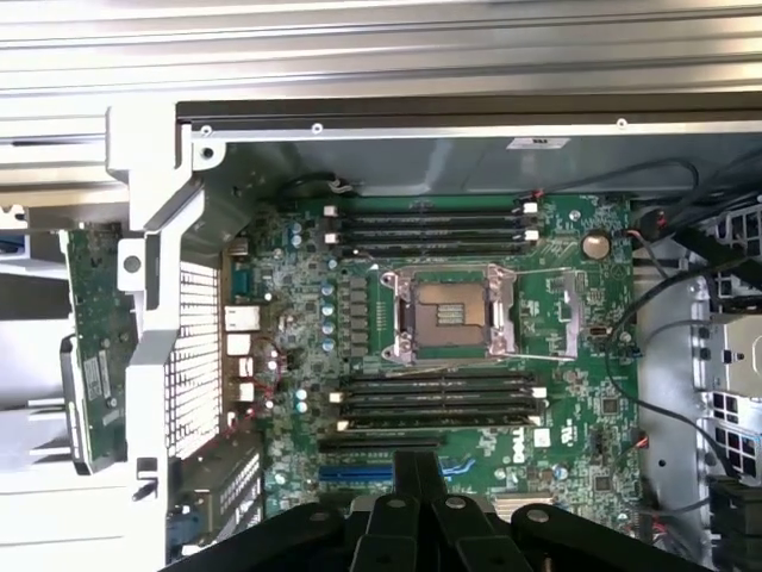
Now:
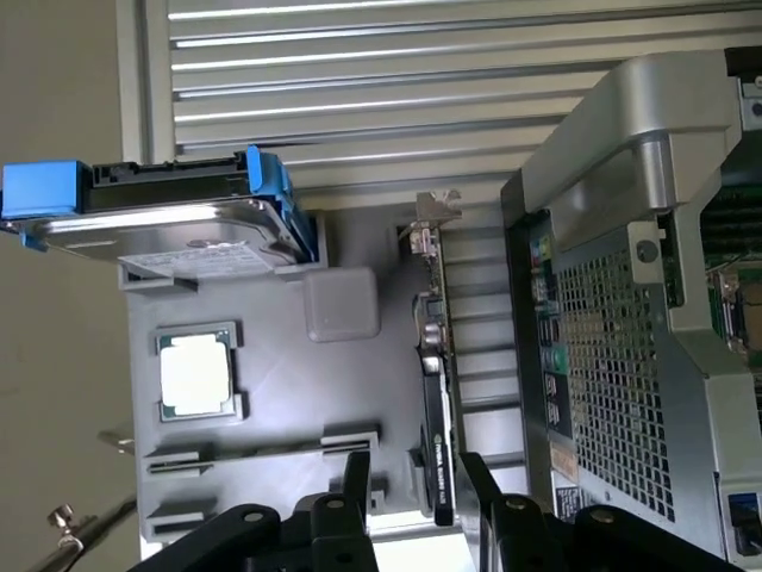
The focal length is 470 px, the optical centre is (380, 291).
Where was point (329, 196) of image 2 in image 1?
[74, 189]
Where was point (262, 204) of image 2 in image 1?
out of view
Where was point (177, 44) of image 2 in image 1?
out of view
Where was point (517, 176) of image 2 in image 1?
hidden
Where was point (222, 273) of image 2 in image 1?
out of view
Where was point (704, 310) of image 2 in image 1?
[173, 314]
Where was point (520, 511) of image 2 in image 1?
on the gripper
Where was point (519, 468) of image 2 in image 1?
hidden
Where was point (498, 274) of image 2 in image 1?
hidden
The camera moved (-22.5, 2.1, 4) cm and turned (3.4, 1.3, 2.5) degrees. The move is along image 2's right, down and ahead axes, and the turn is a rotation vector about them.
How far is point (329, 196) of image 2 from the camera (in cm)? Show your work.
Same point in image 1: (74, 189)
Lens distortion: small
Corrected for the turn = (74, 189) rotated by (-3.4, -1.3, -2.5) degrees = (58, 230)
Parallax in x = 58 − 329 = -271 px
Pixels from centre = 58 − 380 = -322 px
Depth = (focal length × move right − pixels from centre × move ahead) ÷ parallax = (470 × (-22.5) − (-322) × 4) ÷ (-271) = (-10575 − (-1288)) ÷ (-271) = -9287 ÷ (-271) = 34.3 cm
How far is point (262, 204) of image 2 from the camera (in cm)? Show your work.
Same point in image 1: out of view, so can't triangulate
Depth by eye ≈ 18.3 cm
